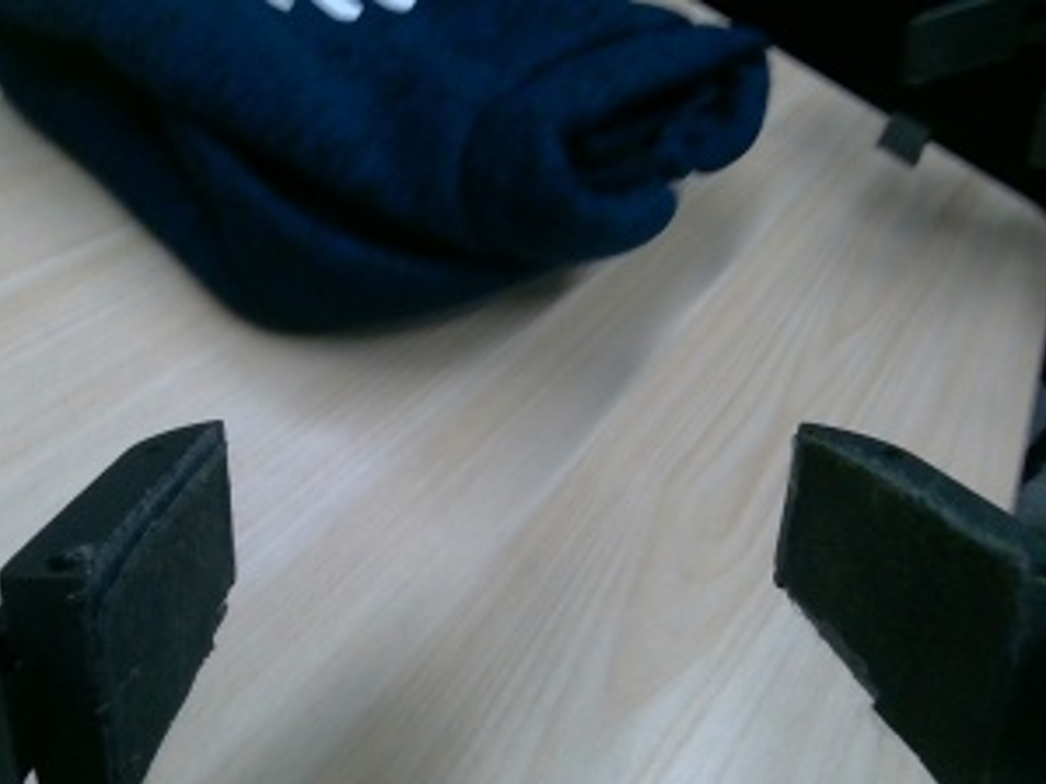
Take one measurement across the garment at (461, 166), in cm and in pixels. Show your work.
Physical span ≈ 17.3 cm
Endpoints: (82, 166), (725, 166)
Apparent span = 725 - 82 = 643 px
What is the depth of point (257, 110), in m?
0.161
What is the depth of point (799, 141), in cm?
32.9
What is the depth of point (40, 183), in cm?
19.1
